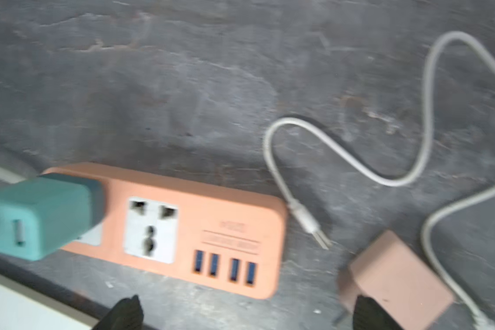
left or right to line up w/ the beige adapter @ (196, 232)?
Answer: Left
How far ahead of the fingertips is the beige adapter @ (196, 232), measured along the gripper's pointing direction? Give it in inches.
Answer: About 2.7 in
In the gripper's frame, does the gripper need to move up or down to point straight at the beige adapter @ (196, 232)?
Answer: Down
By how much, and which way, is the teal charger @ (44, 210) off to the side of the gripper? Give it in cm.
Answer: Left 9.8 cm
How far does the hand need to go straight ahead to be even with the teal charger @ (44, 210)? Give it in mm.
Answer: About 49 mm
